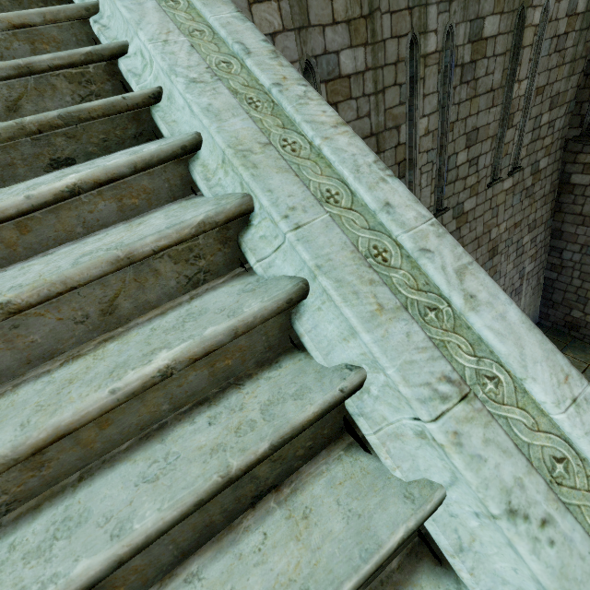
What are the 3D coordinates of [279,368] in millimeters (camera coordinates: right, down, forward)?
(-54, 258, 1039)

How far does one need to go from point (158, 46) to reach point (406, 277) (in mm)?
1444

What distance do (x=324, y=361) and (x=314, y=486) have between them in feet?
1.28

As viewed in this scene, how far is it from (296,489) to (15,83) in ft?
6.81

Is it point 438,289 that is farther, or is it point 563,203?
point 563,203

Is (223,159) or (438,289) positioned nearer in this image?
(438,289)

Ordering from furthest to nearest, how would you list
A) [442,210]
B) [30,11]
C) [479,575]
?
[442,210] → [30,11] → [479,575]

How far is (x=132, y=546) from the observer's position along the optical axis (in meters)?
0.73

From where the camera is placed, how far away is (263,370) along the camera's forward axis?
1.05 meters

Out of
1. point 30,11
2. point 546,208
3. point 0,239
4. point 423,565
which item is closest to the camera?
point 423,565

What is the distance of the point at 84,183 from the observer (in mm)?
1115

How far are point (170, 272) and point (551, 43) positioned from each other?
10657 mm

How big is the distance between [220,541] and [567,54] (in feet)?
39.3

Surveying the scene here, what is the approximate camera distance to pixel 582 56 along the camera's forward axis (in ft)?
26.1

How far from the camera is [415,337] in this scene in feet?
2.96

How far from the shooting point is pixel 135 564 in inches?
30.5

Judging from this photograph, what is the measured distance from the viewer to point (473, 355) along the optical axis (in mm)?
944

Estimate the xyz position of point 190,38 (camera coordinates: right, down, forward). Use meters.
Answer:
(-0.50, -1.22, 1.40)

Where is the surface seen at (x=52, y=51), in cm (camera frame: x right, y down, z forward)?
(-129, -129, 156)

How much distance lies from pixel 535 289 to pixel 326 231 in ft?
46.3

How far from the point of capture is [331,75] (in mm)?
4535

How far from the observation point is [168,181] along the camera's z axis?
1.27 m
